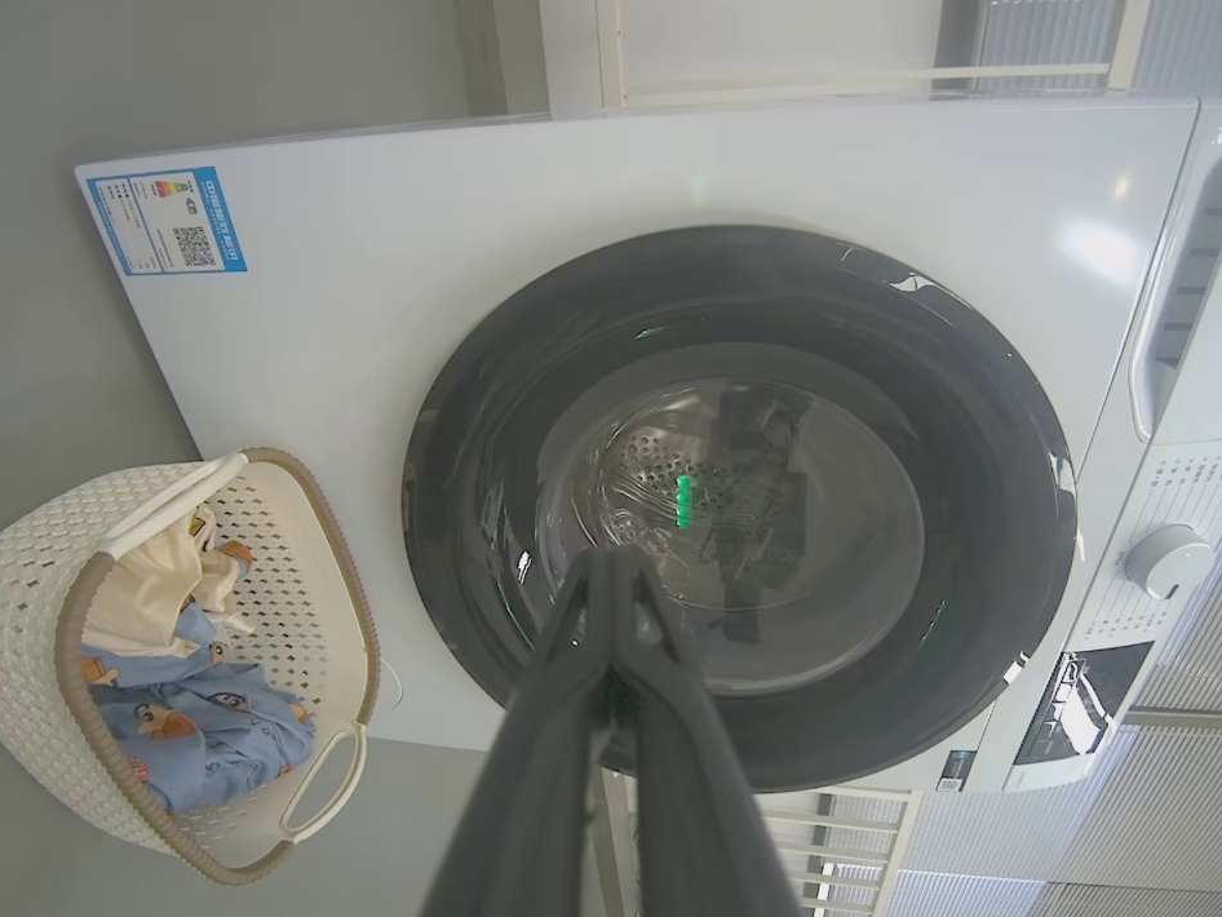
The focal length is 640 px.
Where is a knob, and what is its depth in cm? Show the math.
Pixel: (1169, 562)
Endpoints: (1143, 591), (1195, 532)
Apparent size = sqrt((1195 - 1143)^2 + (591 - 532)^2) = 79 px
Actual size ≈ 5.2 cm
Depth = focal length * actual size / apparent size = 640 * 5.2 / 79 = 42.1 cm
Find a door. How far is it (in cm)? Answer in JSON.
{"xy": [745, 296], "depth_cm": 36.5}
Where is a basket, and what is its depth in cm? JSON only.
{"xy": [8, 594], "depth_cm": 34.0}
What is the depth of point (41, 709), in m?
0.344
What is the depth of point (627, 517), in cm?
53.3
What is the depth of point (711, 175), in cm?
36.0
